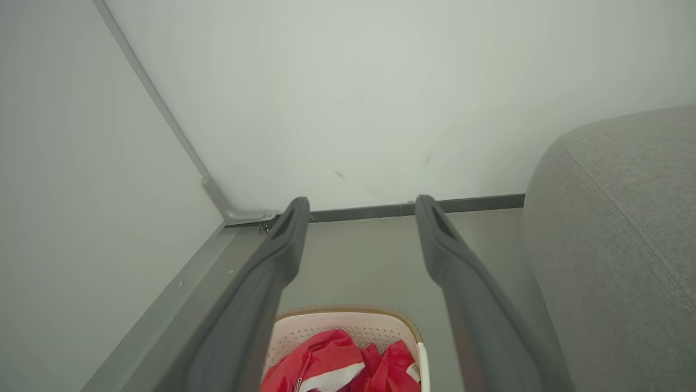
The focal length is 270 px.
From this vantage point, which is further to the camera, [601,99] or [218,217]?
[218,217]

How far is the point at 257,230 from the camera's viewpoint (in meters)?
1.021

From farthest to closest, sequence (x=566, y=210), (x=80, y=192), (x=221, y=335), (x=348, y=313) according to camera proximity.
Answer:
(x=80, y=192), (x=348, y=313), (x=566, y=210), (x=221, y=335)

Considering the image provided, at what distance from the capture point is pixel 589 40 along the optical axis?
19.21 inches

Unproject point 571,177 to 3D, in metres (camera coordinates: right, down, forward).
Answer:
(0.287, -0.051, 0.345)

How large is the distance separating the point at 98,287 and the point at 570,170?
959mm

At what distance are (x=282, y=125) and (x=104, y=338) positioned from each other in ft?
2.275

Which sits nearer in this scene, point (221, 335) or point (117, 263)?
point (221, 335)

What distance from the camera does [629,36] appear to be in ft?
1.531

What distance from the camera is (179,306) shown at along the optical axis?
80.4cm

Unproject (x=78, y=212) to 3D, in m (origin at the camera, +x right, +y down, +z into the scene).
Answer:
(-0.629, -0.010, 0.597)

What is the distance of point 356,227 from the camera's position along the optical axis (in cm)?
90.6

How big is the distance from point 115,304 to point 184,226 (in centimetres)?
28.2

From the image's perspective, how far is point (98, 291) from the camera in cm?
61.8

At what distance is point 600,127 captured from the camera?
0.368 metres

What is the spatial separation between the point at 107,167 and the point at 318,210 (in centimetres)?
58.2

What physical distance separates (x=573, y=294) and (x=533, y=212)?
0.570ft

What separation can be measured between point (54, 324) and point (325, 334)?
1.925 feet

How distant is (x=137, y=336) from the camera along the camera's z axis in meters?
0.688

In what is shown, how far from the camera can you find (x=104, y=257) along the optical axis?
63.8 cm

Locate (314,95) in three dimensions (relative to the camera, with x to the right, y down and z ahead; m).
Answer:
(-0.092, -0.311, 0.689)

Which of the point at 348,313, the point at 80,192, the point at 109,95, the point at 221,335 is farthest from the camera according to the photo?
the point at 109,95

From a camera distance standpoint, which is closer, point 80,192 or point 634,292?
point 634,292
